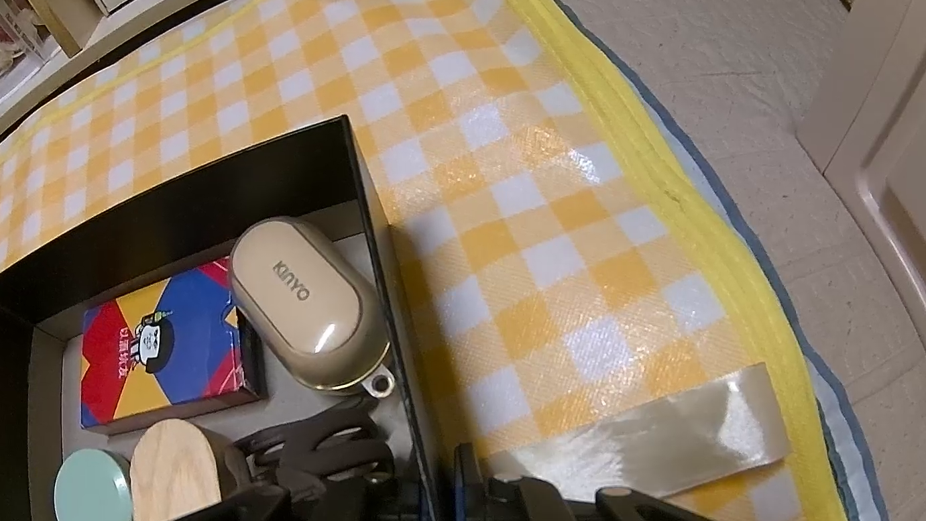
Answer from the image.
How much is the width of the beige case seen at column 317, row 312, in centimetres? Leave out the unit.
3.9
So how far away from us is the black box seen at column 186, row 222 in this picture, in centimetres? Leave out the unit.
17.3
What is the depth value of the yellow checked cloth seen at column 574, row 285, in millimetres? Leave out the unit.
174
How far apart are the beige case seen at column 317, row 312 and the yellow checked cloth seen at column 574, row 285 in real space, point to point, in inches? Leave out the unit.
3.5
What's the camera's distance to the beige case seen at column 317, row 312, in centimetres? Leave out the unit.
15.7
